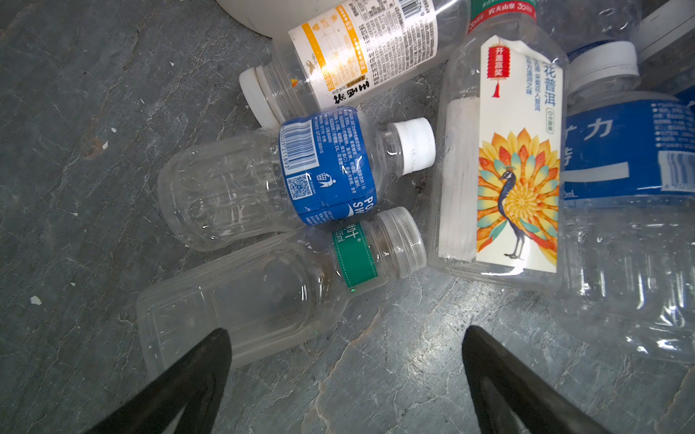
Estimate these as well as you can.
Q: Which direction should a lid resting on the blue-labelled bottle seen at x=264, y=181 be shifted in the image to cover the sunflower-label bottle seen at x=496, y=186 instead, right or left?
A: right
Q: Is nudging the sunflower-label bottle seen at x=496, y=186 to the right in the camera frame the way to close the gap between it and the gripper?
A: no
